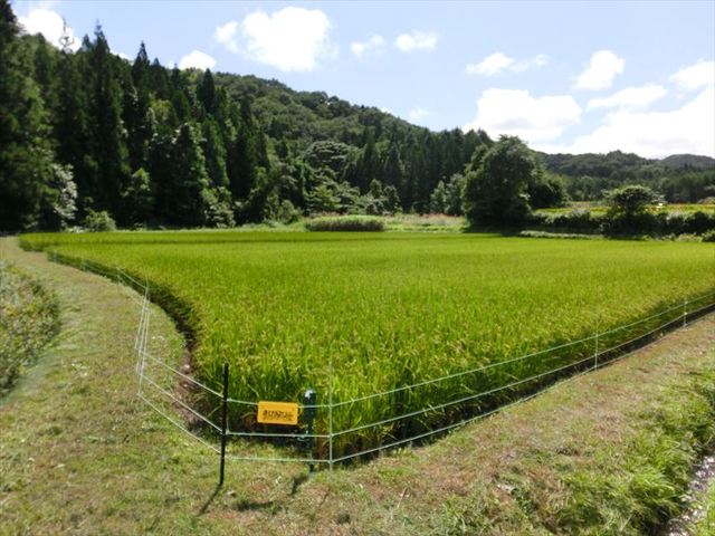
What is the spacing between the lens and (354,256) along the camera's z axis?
18.3 meters

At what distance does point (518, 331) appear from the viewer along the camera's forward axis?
6.75 m

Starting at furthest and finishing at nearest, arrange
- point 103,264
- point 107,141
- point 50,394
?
1. point 107,141
2. point 103,264
3. point 50,394

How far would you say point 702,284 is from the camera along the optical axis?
12.3 metres

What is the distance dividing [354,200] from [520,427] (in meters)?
72.0

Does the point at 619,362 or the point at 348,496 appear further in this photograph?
the point at 619,362

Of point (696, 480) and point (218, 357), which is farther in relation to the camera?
point (218, 357)

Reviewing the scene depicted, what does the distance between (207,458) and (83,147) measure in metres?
45.4

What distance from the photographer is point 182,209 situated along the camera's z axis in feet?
154

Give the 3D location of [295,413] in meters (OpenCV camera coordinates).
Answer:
(-0.46, 1.08, 3.61)

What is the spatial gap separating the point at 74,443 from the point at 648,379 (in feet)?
22.4

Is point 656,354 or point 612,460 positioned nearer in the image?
point 612,460

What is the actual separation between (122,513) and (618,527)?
359 centimetres

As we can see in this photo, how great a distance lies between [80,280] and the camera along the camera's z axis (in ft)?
44.1

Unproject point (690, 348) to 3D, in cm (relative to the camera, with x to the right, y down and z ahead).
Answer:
(564, 137, 824)

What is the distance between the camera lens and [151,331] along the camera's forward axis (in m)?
8.32

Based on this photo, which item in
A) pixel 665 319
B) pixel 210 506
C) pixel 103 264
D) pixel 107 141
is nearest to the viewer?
pixel 210 506

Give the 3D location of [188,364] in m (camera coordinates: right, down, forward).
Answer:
(-2.38, 1.36, 6.87)

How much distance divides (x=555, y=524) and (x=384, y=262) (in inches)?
500

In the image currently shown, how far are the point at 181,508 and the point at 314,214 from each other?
63454mm

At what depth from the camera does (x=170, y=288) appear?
1045cm

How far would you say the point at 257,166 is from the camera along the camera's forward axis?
60.1 meters

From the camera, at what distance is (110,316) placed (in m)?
9.23
